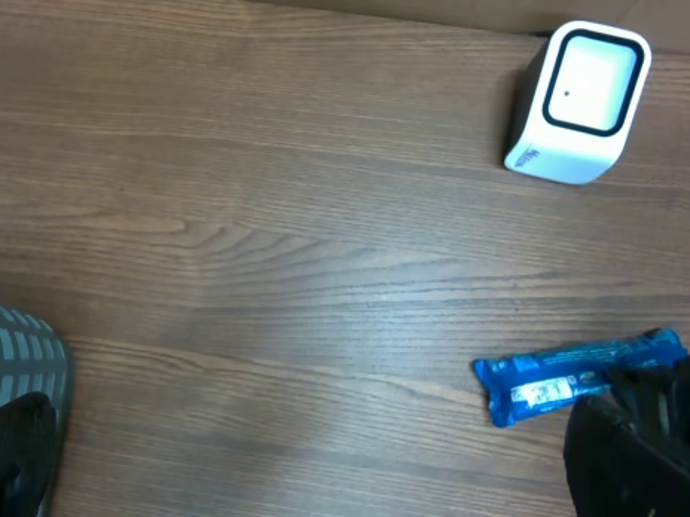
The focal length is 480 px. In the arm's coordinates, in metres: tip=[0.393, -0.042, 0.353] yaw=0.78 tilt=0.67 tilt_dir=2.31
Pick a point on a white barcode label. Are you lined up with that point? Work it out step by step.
White barcode label: pixel (545, 391)
Spot straight below the gripper: (290, 371)
Offset right in the image ≈ 0.223 m
Offset up in the image ≈ -0.015 m
Image right, in the arm's axes = (cos(yaw), sin(yaw)) = (cos(0.78), sin(0.78)) = (0.711, 0.703)
Image up, in the arm's axes = (-sin(yaw), cos(yaw)) = (-0.703, 0.711)
Move = offset right · image right + offset up · image up = 0.223 · (0.711, 0.703) + (-0.015) · (-0.703, 0.711) = (0.169, 0.146) m
Target = tip + move = (0.393, -0.042) + (0.169, 0.146) = (0.562, 0.104) m
Length of the move = √(0.169² + 0.146²) = 0.223 m
Lined up (within 0.02 m)? 0.223 ≥ 0.02, so no
